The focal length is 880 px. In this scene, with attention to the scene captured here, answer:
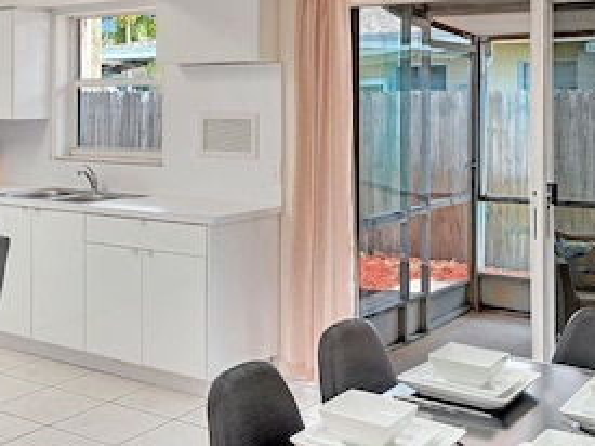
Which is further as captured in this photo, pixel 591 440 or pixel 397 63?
pixel 397 63

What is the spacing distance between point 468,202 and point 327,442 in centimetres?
404

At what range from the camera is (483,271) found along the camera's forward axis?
6067mm

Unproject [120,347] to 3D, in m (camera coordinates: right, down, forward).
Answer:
(-1.01, 0.70, 5.00)

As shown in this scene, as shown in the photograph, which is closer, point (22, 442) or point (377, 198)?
point (22, 442)

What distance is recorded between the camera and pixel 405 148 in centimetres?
521

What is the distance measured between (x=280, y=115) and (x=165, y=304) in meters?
1.23

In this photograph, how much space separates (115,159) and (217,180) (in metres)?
0.92

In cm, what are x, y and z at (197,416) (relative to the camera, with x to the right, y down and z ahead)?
(-51, 97, 453)

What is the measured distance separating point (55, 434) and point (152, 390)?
77 centimetres

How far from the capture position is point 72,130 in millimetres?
6049

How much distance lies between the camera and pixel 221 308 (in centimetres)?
472

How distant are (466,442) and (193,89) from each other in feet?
11.6

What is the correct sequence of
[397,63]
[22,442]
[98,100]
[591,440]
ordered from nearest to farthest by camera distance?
[591,440]
[22,442]
[397,63]
[98,100]

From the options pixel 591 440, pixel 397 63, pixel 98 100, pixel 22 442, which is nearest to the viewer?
pixel 591 440

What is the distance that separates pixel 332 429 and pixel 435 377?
1.86 feet

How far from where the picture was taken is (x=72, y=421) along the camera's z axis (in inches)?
174

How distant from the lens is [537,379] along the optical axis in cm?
264

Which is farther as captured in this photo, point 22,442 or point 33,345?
point 33,345

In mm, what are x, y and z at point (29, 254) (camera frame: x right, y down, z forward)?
(-1642, 196, 5290)

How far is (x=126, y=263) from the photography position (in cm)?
490

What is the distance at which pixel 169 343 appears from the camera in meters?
4.81

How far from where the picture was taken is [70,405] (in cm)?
463
